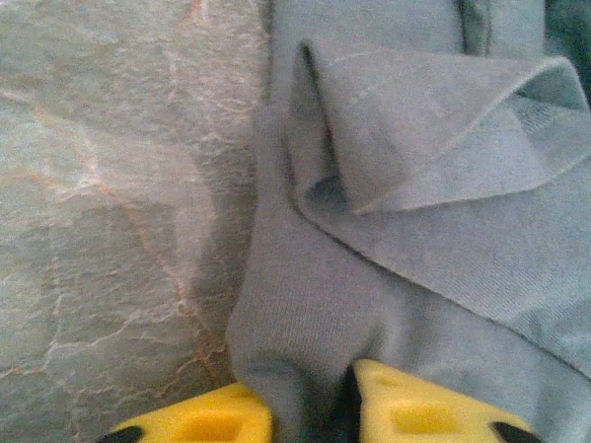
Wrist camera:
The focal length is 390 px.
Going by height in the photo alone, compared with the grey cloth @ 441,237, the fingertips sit lower.
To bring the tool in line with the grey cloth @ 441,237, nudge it right.
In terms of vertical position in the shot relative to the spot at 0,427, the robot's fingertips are further up.
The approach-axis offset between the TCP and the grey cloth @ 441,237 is 0.03 meters.
